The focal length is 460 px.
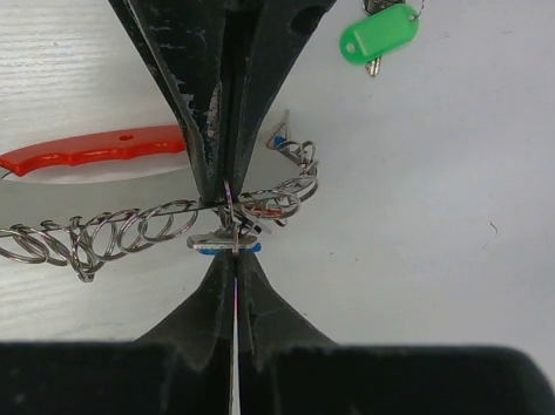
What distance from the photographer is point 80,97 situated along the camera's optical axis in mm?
218

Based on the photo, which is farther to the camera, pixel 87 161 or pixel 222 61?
pixel 87 161

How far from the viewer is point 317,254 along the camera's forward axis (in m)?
0.26

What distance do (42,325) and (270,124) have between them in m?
0.16

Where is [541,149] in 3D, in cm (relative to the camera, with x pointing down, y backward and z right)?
(-3.7, -30.7, 17.0)

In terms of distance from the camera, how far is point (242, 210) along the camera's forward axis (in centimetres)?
15.8

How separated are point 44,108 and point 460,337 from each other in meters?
0.28

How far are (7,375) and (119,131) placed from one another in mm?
208

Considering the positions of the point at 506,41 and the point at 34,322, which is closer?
the point at 34,322

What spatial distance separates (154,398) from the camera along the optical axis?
0.03 metres

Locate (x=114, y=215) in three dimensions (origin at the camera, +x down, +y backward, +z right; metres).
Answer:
(0.003, -0.152, -0.056)

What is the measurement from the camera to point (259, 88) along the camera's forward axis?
0.11m

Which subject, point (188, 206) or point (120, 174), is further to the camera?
point (120, 174)

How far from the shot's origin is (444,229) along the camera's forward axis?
0.29 metres

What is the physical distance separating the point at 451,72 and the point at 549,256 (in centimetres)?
14.1

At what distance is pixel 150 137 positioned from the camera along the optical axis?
223 mm

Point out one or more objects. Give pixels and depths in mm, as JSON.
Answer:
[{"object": "green key", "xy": [380, 34], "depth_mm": 256}]

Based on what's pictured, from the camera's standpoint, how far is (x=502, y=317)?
1.012 ft
